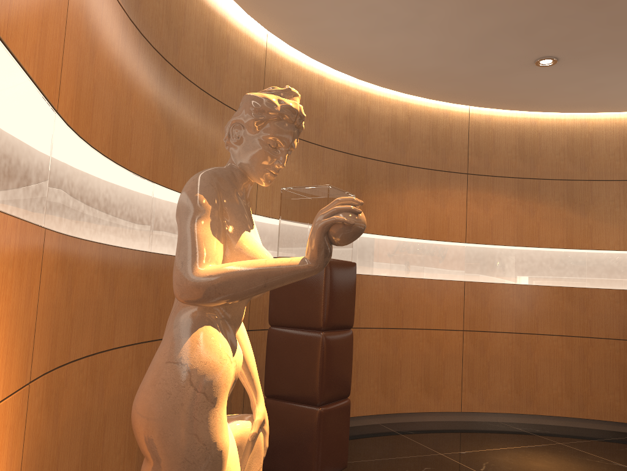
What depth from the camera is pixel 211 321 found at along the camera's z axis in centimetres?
126

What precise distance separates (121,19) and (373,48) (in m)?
2.44

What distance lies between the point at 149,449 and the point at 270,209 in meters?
3.40

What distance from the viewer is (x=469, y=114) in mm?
5902

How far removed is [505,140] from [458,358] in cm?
241

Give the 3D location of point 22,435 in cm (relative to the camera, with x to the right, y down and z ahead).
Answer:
(-94, 64, 175)

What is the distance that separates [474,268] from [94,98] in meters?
4.43

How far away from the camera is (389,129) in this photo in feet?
18.2

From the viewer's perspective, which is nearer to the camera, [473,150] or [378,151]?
[378,151]

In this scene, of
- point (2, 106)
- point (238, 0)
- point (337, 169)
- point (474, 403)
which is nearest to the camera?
point (2, 106)

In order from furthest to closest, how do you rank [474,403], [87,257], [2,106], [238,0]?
[474,403] > [238,0] > [87,257] > [2,106]

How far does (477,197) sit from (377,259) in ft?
4.49

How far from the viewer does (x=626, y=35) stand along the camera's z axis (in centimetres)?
410

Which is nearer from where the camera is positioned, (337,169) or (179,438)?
(179,438)

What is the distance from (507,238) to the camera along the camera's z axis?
583 cm

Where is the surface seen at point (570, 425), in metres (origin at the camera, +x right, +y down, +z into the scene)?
(2.68, 1.98, 5.67)

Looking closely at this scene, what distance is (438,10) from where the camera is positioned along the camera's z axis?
3876 millimetres

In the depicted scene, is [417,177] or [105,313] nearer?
[105,313]

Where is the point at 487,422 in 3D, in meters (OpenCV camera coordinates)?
(1.82, 1.94, 5.66)

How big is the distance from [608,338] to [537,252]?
1.12 m

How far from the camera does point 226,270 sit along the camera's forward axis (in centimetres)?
117

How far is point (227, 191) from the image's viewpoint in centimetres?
137

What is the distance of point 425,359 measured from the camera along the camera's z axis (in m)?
5.54
